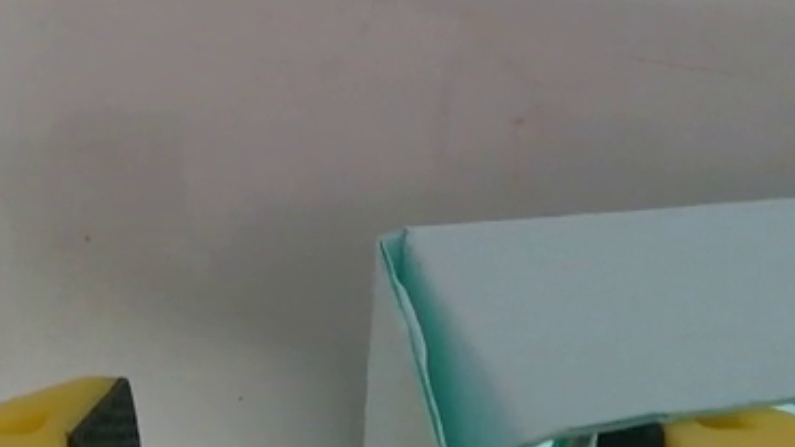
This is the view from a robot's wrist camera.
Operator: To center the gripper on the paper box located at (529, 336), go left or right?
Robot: Right
